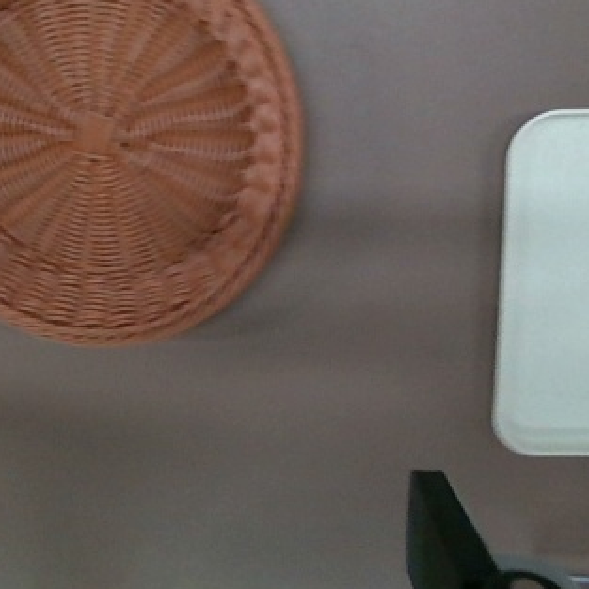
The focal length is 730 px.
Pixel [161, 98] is fifteen millimetres above the table.
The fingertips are three hundred ninety-one millimetres off the table.
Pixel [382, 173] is zero millimetres above the table.
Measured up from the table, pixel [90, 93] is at sixteen millimetres.
